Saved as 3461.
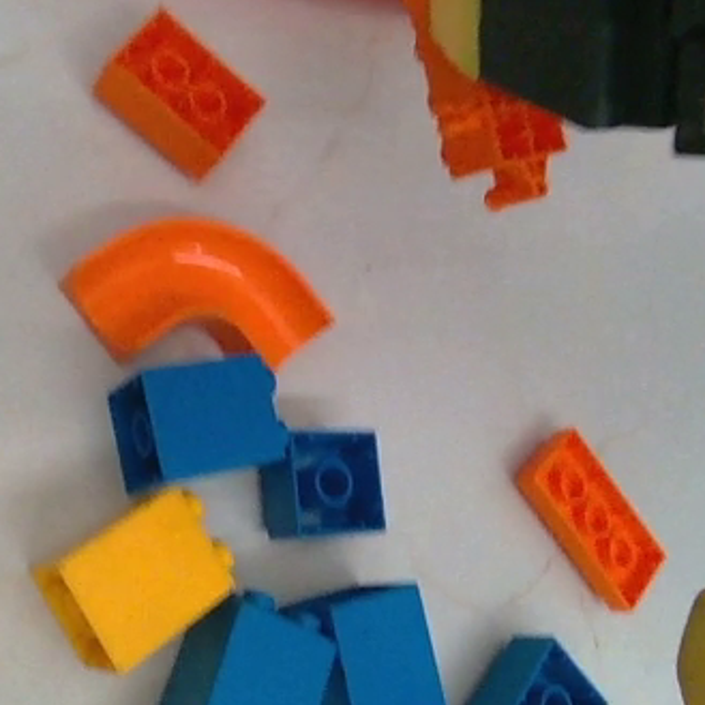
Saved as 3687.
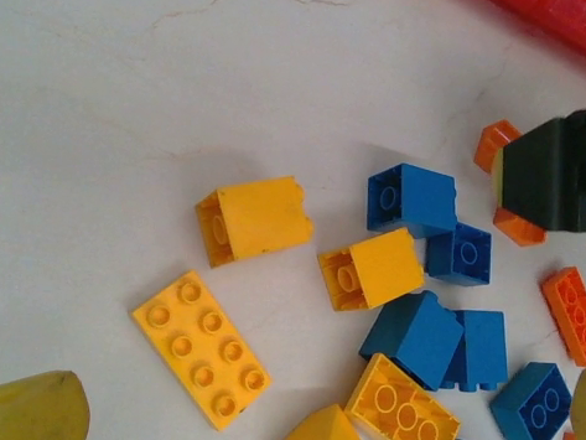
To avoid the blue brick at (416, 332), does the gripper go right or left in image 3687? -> left
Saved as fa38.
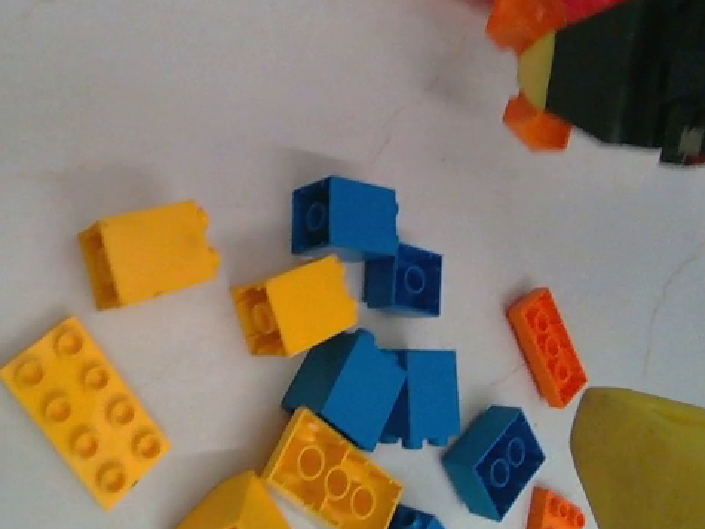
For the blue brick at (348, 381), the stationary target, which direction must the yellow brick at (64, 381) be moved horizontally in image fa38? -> right
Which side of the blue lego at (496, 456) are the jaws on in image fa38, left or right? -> left
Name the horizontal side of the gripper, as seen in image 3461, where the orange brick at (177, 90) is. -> left
